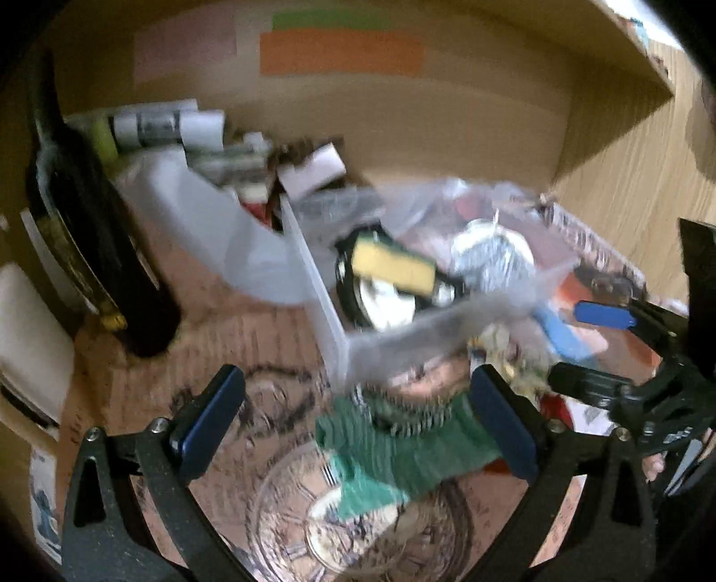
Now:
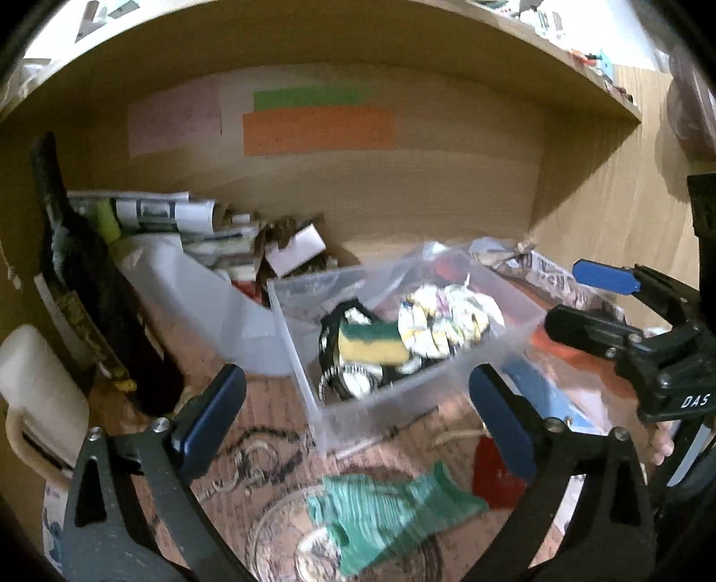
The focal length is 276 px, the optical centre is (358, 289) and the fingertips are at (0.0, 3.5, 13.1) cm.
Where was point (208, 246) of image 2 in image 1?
[216, 161]
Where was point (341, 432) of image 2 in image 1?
[362, 367]
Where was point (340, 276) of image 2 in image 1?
[360, 201]
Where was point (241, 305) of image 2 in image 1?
[250, 228]
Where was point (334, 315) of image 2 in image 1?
[354, 241]
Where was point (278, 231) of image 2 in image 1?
[293, 153]
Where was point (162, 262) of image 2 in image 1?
[162, 178]
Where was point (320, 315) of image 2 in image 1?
[336, 241]
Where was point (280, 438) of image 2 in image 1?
[289, 378]
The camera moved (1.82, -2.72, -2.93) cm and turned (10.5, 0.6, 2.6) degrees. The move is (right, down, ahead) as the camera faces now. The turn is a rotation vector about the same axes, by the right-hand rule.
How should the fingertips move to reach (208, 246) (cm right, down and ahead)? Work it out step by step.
In image 1: (216, 161)
Lens distortion: too large to triangulate
Depth: about 25.7 cm
Right of the camera: about -15.7 cm
Down from the camera: about -4.6 cm
From the fingertips = (right, down, depth) - fingertips = (-15.7, -4.6, 25.7) - (0.0, 3.5, 13.1) = (-15.7, -8.1, 12.6) cm
Between the fingers? no
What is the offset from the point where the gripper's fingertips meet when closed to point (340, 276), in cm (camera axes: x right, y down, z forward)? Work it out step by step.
In image 1: (360, 201)
Lens distortion: too large to triangulate
Depth: about 31.1 cm
Right of the camera = (x - centre x) * depth / focal length = (340 - 358) * 31.1 / 276 = -2.0 cm
Down from the camera = (y - centre y) * depth / focal length = (276 - 289) * 31.1 / 276 = -1.5 cm
From the fingertips = (right, down, depth) - fingertips = (-2.0, -1.5, 31.1) - (0.0, 3.5, 13.1) = (-2.0, -5.0, 18.0) cm
Between the fingers? no
